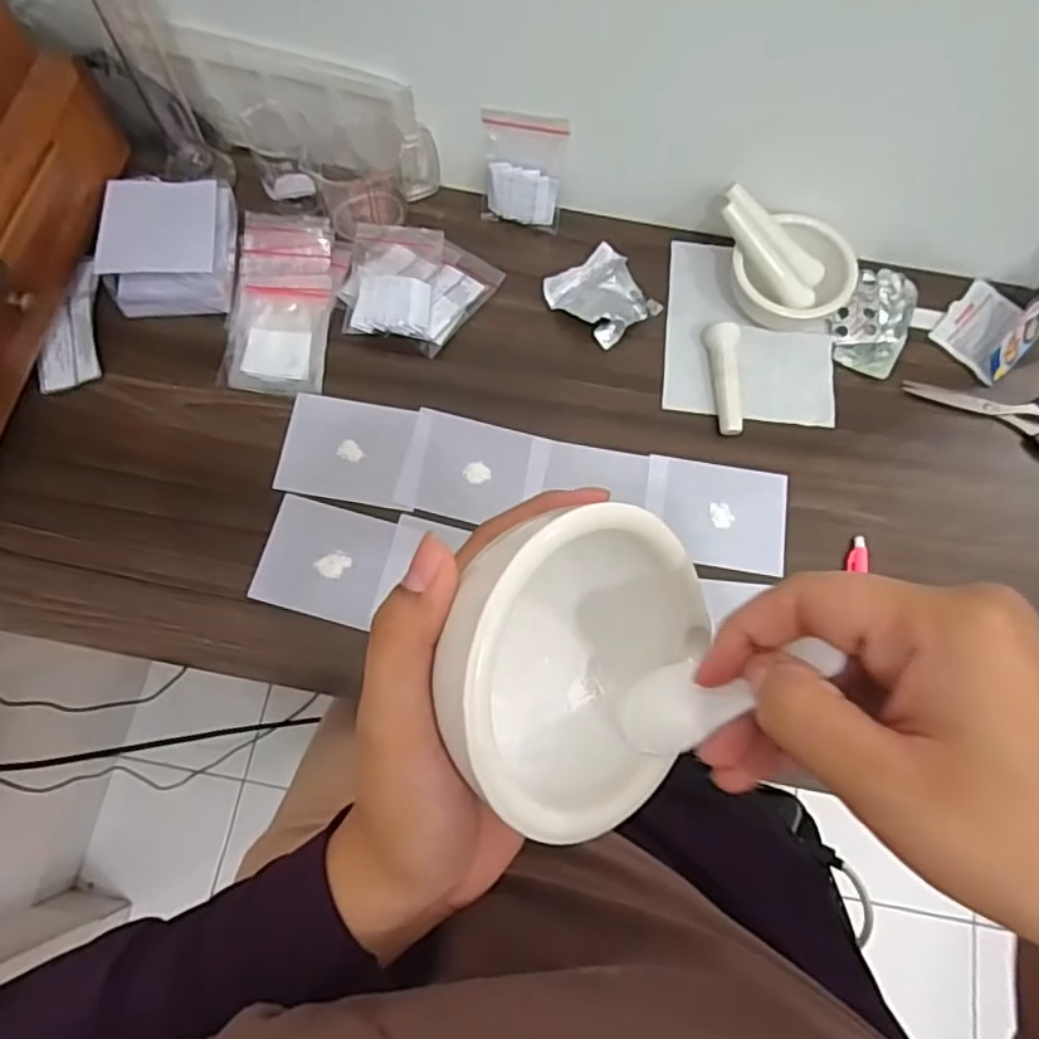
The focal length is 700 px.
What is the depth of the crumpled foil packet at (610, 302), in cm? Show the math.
Endpoints: (561, 271), (614, 346)
True span ≈ 7.7 cm
Apparent span = sqrt((614 - 561)^2 + (346 - 271)^2) = 92 px
Depth = focal length * true span / apparent span = 700 * 7.7 / 92 = 58.6 cm
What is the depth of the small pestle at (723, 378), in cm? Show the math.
Endpoints: (721, 322), (724, 436)
True span ≈ 9.3 cm
Apparent span = sqrt((724 - 721)^2 + (436 - 322)^2) = 114 px
Depth = focal length * true span / apparent span = 700 * 9.3 / 114 = 57.1 cm
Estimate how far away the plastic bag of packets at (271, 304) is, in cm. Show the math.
Endpoints: (294, 215), (269, 394)
True span ≈ 14.9 cm
Apparent span = sqrt((294 - 269)^2 + (394 - 215)^2) = 181 px
Depth = focal length * true span / apparent span = 700 * 14.9 / 181 = 57.6 cm
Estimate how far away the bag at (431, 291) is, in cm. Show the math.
Endpoints: (351, 246), (499, 286)
True span ≈ 12.6 cm
Apparent span = sqrt((499 - 351)^2 + (286 - 246)^2) = 153 px
Depth = focal length * true span / apparent span = 700 * 12.6 / 153 = 57.6 cm
